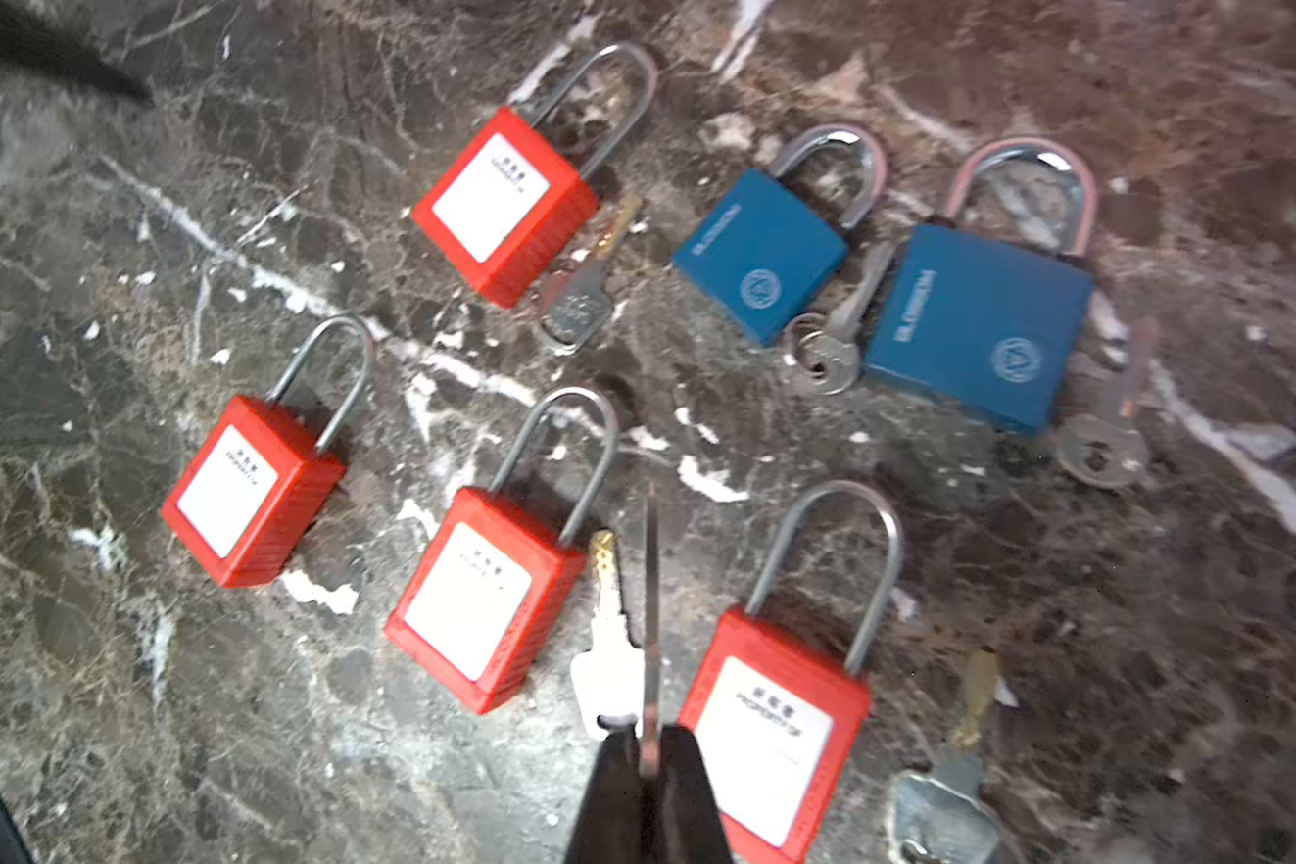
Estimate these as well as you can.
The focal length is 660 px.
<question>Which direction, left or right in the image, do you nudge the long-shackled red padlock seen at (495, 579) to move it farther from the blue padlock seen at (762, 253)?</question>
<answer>Left</answer>
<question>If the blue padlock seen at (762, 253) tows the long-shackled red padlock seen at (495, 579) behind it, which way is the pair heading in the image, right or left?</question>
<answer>Right</answer>
